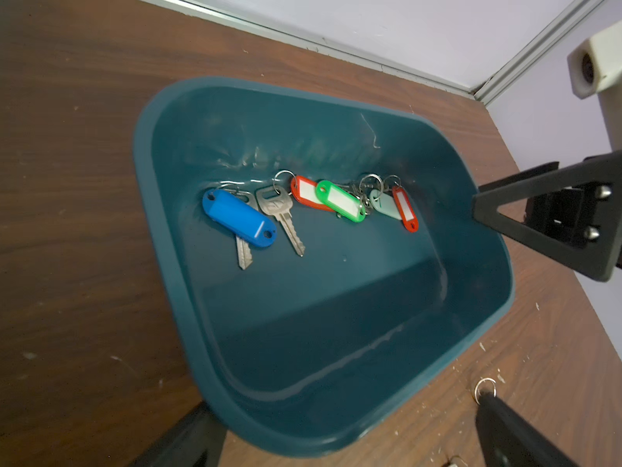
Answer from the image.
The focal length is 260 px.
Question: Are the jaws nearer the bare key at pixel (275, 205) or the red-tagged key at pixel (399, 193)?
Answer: bare key

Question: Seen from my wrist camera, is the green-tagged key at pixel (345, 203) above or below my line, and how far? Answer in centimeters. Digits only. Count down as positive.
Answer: -2.1

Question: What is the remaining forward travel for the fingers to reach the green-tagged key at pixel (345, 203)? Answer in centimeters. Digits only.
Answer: 15.4

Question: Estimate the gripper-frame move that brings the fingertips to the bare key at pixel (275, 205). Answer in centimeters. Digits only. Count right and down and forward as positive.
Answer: (-5.3, -2.9, 12.6)

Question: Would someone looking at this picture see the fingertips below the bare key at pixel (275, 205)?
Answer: yes

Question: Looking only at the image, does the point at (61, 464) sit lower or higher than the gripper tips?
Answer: lower

